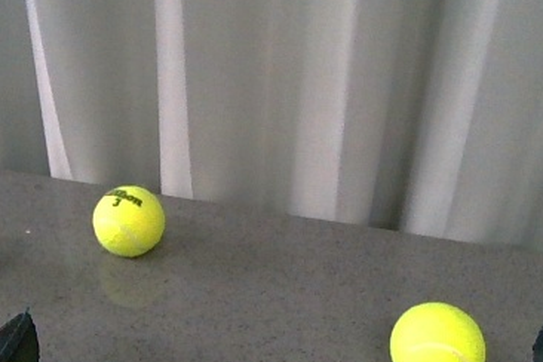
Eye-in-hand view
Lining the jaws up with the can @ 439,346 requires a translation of 14.4 centimetres to the right and 23.0 centimetres down.
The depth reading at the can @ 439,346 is 42.0 centimetres.
